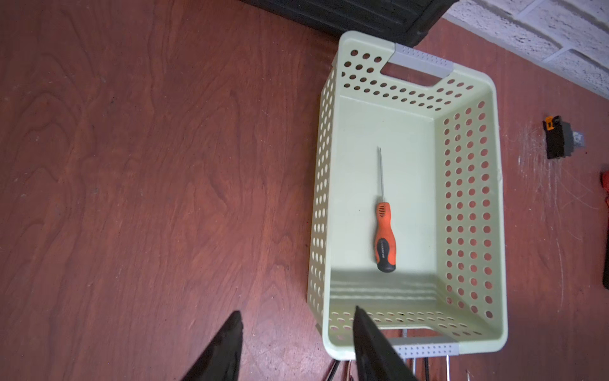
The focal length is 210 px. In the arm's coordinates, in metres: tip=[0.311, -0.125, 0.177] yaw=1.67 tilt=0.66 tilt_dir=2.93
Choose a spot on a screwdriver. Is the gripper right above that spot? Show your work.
Screwdriver: at (385, 240)
Where the gripper would land: (264, 265)
Error right in the picture: about 0.149 m
Error up in the picture: about 0.027 m
Picture right, in the arm's axes = (cos(yaw), sin(yaw)) = (cos(1.67), sin(1.67)) = (-0.099, 0.995)
Picture up, in the arm's axes = (-sin(yaw), cos(yaw)) = (-0.995, -0.099)
Move = error right * picture right + error up * picture up = 0.149 * (-0.099, 0.995) + 0.027 * (-0.995, -0.099) = (-0.042, 0.146) m
New position = tip + move = (0.311, -0.125) + (-0.042, 0.146) = (0.269, 0.021) m
Length of the move = sqrt((-0.042)^2 + 0.146^2) = 0.152 m
Lined up (within 0.02 m)? 0.152 >= 0.02, so no
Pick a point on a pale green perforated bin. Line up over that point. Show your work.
Pale green perforated bin: at (434, 127)
Where the gripper would land: (264, 265)
Error right in the picture: about 0.255 m
Error up in the picture: about 0.185 m
Picture right, in the arm's axes = (cos(yaw), sin(yaw)) = (cos(1.67), sin(1.67)) = (-0.099, 0.995)
Picture up, in the arm's axes = (-sin(yaw), cos(yaw)) = (-0.995, -0.099)
Move = error right * picture right + error up * picture up = 0.255 * (-0.099, 0.995) + 0.185 * (-0.995, -0.099) = (-0.209, 0.235) m
New position = tip + move = (0.311, -0.125) + (-0.209, 0.235) = (0.102, 0.110) m
Length of the move = sqrt((-0.209)^2 + 0.235^2) = 0.314 m
Already lined up (within 0.02 m)? 0.314 >= 0.02, so no
